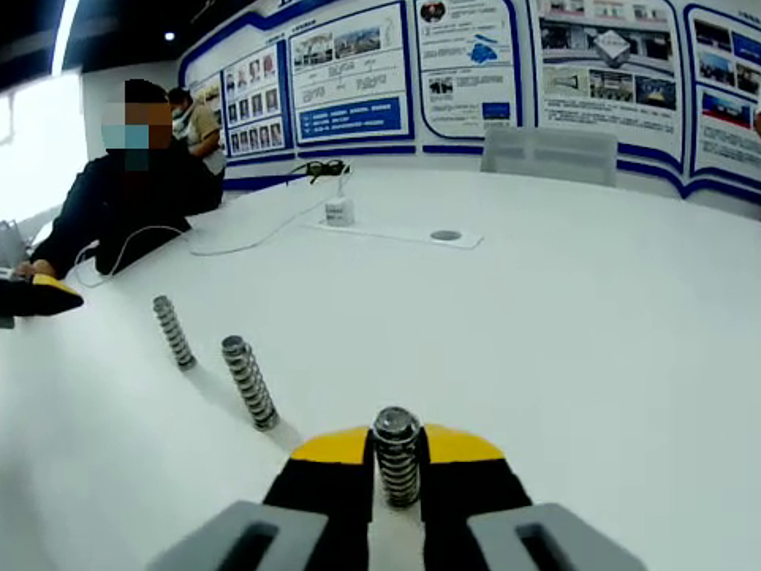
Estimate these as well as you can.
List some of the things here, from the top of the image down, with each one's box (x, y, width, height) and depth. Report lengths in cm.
1. gray mesh chair: [481, 127, 136, 60], 82.4 cm
2. black glasses: [288, 160, 60, 23], 105.9 cm
3. white power adapter: [324, 168, 30, 58], 47.9 cm

